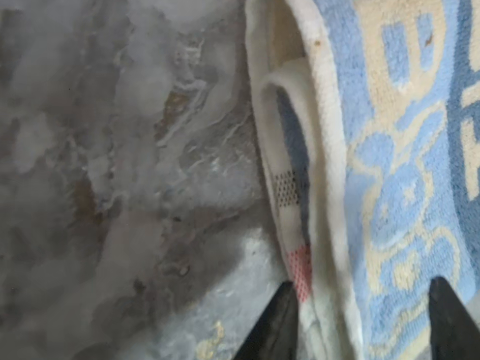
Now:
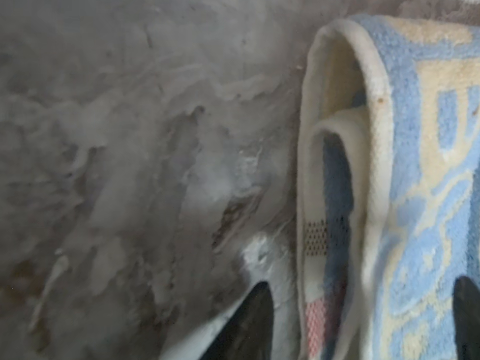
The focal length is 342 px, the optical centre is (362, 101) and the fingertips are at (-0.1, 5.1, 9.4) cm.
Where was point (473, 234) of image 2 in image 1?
[455, 163]
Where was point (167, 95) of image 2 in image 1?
out of view
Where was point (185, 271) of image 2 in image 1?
[125, 160]
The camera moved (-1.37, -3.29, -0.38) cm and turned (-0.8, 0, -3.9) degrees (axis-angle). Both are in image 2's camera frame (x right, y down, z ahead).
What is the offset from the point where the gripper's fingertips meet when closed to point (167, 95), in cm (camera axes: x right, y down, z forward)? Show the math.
In image 1: out of view, so can't triangulate
Depth by eye ≈ 8.1 cm
Right of the camera = (x - centre x) * depth / focal length = (167 - 362) * 8.1 / 342 = -4.6 cm
Down from the camera = (y - centre y) * depth / focal length = (95 - 101) * 8.1 / 342 = -0.1 cm
Offset = (right, down, depth) - fingertips = (-4.6, -0.1, 8.1) - (-0.1, 5.1, 9.4) = (-4.5, -5.2, -1.3) cm
Between the fingers? no
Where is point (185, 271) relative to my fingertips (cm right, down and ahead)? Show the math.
In image 1: (125, 160)
Lens distortion: small
With the camera's turn undone = (125, 160) rotated by (0.8, 0, 3.9) degrees = (122, 139)
Shift in y = 139 - 271 = -132 px
Pixels from centre = 139 - 101 = 38 px
Depth = (focal length * move down - pixels from centre * move ahead) / shift = (342 * (-3.29) - 38 * (-0.38)) / (-132) = (-1125.18 - (-14.44)) / (-132) = -1110.74 / (-132) = 8.4 cm
Right of the camera ≈ -4.4 cm
Down from the camera ≈ 3.9 cm
Offset = (right, down, depth) - fingertips = (-4.4, 3.9, 8.4) - (-0.1, 5.1, 9.4) = (-4.3, -1.2, -1.0) cm
Between the fingers? maybe
